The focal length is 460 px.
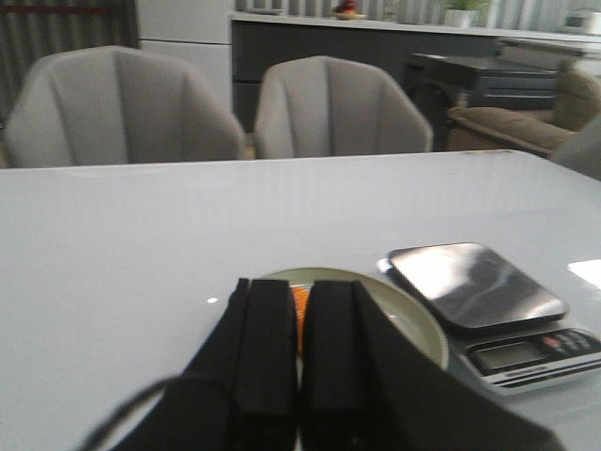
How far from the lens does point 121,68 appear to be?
3.512 ft

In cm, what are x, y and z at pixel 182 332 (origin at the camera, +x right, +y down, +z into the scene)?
(-11.1, 11.9, 43.3)

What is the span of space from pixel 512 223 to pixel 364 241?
25.7cm

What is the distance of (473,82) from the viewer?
1.97m

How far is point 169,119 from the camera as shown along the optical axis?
1.09 meters

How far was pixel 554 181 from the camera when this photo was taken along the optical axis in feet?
2.99

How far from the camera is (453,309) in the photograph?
0.43 m

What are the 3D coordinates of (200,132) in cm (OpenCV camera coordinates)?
(-23.7, -16.8, 108.2)

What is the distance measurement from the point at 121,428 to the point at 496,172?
2.736 feet

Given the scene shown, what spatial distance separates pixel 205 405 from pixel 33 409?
35.6cm

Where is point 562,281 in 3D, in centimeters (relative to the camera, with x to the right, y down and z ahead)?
(31.8, 9.4, 56.7)

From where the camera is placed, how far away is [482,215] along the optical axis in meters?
0.73

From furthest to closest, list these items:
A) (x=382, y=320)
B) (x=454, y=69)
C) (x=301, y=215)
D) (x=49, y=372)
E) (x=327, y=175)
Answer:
1. (x=454, y=69)
2. (x=327, y=175)
3. (x=301, y=215)
4. (x=49, y=372)
5. (x=382, y=320)

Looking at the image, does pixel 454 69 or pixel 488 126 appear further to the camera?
pixel 454 69

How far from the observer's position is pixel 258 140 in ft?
3.63

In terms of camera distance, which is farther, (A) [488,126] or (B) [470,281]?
(A) [488,126]

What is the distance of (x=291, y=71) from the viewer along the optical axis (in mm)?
1210

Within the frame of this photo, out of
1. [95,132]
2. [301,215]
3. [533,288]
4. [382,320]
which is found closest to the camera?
[382,320]

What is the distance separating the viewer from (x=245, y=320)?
0.308 feet

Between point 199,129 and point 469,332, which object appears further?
point 199,129

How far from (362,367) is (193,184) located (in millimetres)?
722

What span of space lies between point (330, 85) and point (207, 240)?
2.560ft

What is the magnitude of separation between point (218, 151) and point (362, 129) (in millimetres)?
415
